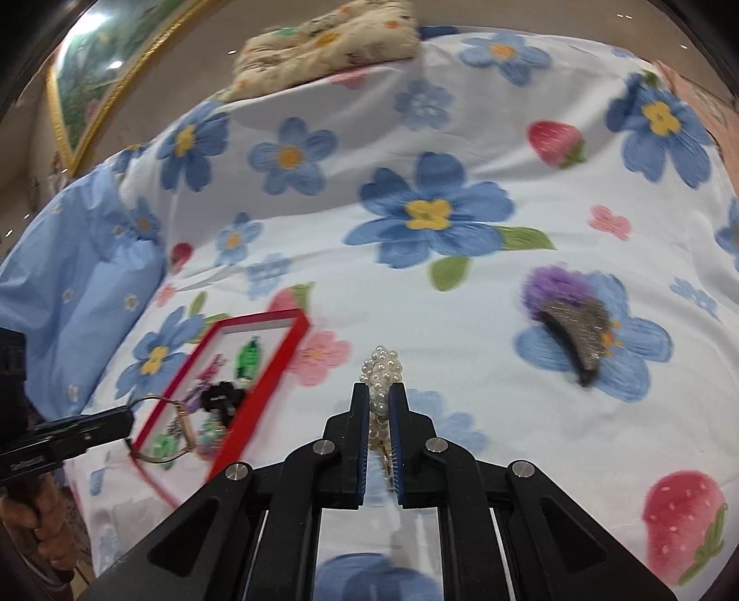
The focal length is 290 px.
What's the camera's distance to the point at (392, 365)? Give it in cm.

14

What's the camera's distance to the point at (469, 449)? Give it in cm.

19

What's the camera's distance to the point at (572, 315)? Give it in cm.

21

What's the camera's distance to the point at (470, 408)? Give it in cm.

22

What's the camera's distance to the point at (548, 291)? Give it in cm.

25

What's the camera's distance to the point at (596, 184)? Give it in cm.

34

